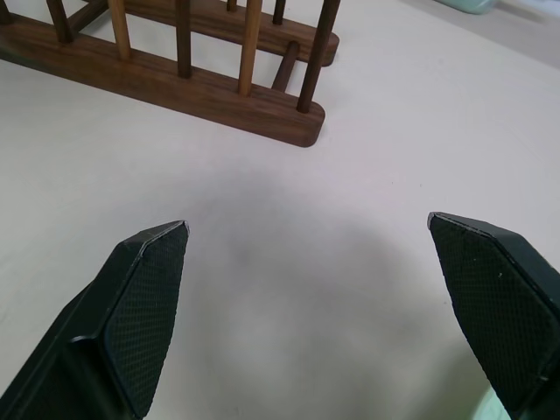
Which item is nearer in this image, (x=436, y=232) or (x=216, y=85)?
(x=436, y=232)

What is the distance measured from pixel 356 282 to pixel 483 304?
8.0 cm

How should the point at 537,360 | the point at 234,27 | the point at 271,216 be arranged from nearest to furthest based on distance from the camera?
the point at 537,360 < the point at 271,216 < the point at 234,27

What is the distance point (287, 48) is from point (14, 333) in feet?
0.793

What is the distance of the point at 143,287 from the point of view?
71mm

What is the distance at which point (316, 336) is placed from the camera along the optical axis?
13.9cm

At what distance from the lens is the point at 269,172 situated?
188 mm

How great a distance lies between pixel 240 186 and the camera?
0.589 ft

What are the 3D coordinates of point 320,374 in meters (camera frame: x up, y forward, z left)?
(-0.062, 0.130, -0.017)

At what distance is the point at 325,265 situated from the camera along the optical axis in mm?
158

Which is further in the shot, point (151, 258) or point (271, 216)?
point (271, 216)

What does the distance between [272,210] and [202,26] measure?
184mm

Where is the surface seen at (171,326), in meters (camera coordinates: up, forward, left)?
(-0.029, 0.085, 0.026)

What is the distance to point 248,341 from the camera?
0.132m

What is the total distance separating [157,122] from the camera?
20.1cm

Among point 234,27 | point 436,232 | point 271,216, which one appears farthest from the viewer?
point 234,27

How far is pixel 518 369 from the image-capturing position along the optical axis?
0.065 m

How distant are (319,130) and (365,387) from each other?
14.0cm

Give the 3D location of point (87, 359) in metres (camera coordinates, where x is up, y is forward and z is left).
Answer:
(-0.025, 0.057, 0.031)

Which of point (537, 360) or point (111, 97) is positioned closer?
point (537, 360)

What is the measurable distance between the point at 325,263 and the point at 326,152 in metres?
0.075

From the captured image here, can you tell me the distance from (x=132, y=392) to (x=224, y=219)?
10.5cm

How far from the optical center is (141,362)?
0.068m
